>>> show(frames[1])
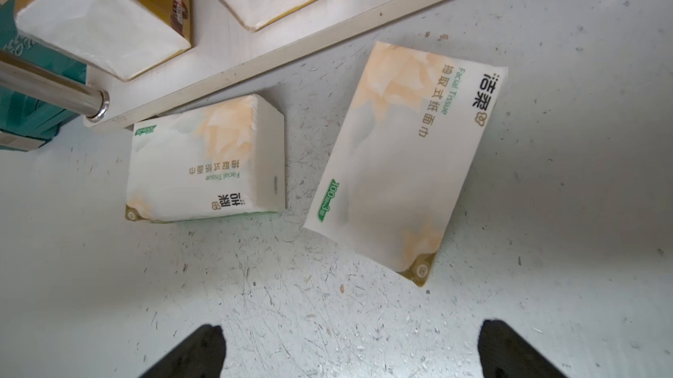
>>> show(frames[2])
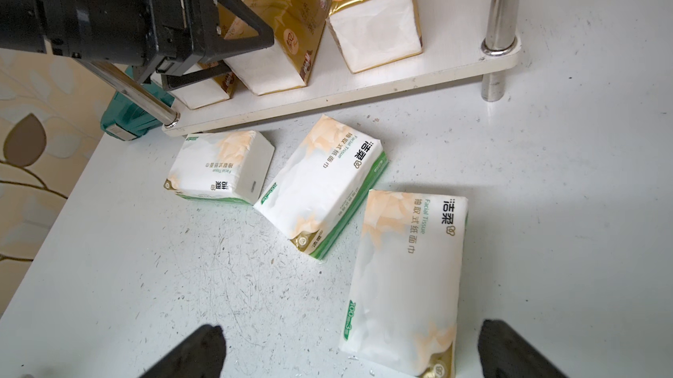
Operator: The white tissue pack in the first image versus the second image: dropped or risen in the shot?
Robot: risen
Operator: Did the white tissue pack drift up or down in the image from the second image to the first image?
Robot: up
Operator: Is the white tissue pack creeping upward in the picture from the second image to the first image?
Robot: yes
